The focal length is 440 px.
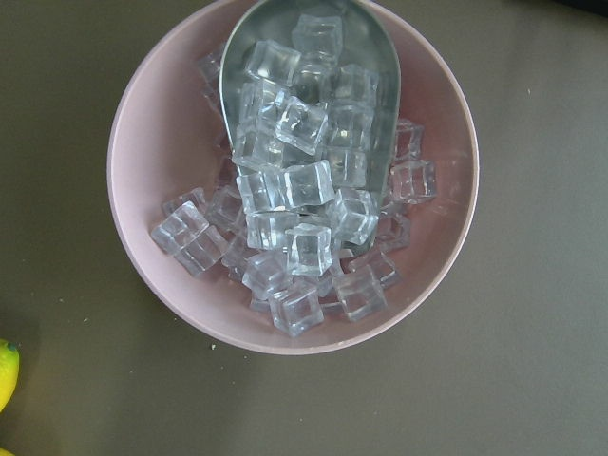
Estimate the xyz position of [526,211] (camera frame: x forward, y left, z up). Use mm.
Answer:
(325, -164, 11)

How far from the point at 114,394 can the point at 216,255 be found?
0.148 metres

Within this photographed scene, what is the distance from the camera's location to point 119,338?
0.330 m

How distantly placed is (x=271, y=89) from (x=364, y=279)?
119 mm

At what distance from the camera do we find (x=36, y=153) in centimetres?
33.7

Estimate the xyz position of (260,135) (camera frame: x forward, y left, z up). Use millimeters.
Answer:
(240, 24, 50)

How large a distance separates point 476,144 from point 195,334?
234 mm

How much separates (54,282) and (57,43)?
0.607 ft

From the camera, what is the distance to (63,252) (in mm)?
333

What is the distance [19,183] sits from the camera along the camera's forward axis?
1.103ft

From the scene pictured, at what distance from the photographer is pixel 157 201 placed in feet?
0.899

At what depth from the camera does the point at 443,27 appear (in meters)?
0.332

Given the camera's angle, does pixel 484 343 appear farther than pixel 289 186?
Yes

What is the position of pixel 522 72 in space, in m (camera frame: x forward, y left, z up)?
(0.329, -0.162, 0.115)

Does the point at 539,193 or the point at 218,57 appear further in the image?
the point at 539,193

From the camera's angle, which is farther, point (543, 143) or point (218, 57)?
point (543, 143)

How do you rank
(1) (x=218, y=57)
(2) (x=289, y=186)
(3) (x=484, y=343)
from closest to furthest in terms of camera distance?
(2) (x=289, y=186), (1) (x=218, y=57), (3) (x=484, y=343)

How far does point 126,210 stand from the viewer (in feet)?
0.802

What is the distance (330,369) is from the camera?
32.5cm

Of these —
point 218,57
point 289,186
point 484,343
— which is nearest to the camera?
point 289,186

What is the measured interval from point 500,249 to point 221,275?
20.3cm

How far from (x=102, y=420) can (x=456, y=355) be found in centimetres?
26.8

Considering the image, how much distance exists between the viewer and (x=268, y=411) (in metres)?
0.325
